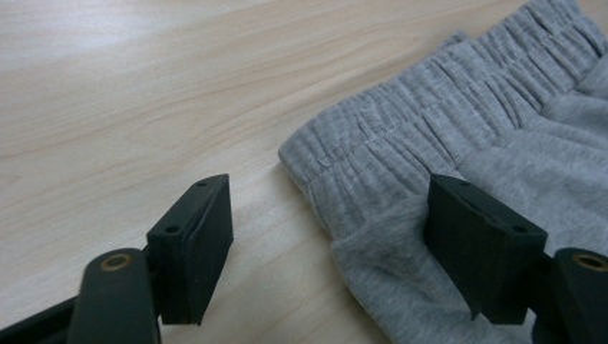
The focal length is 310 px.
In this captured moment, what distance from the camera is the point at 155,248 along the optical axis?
0.215 ft

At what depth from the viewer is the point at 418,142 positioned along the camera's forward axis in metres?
0.12

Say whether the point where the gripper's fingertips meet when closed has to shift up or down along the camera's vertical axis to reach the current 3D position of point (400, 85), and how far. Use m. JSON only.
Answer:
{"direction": "up", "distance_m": 0.045}

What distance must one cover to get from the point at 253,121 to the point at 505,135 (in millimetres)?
112

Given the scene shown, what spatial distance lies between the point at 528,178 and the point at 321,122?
0.09 metres

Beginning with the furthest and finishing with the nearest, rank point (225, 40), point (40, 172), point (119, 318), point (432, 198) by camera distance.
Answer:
point (225, 40)
point (40, 172)
point (432, 198)
point (119, 318)

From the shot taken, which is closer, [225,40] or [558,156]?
[558,156]

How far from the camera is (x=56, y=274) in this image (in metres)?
0.11

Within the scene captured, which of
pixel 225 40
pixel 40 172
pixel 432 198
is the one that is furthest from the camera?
pixel 225 40

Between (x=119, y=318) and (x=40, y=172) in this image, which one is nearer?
(x=119, y=318)

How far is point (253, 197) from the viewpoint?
13.1cm

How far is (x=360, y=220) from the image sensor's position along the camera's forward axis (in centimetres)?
9.9

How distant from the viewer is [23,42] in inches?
5.36

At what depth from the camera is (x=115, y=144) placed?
0.419ft

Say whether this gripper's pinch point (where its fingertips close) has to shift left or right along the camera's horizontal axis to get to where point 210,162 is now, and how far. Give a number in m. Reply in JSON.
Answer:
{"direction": "left", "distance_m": 0.050}

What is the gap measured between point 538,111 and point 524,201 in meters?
0.06

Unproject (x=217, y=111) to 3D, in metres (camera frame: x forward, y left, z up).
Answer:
(0.142, 0.040, 0.028)

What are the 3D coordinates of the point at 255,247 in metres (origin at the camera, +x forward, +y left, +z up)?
(0.124, 0.019, -0.030)

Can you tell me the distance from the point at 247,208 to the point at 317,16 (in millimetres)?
118

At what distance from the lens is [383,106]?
0.12 metres

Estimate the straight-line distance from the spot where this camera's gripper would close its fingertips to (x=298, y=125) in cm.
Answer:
4.7

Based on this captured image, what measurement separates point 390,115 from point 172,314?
0.10 m

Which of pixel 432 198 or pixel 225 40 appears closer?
pixel 432 198

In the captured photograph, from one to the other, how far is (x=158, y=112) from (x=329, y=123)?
78mm

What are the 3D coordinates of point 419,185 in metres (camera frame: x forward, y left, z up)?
(0.099, -0.037, -0.004)

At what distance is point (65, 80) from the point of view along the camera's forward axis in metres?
0.13

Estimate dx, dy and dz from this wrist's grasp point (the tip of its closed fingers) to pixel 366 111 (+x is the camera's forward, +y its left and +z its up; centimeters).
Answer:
(0.5, -1.4, 3.1)
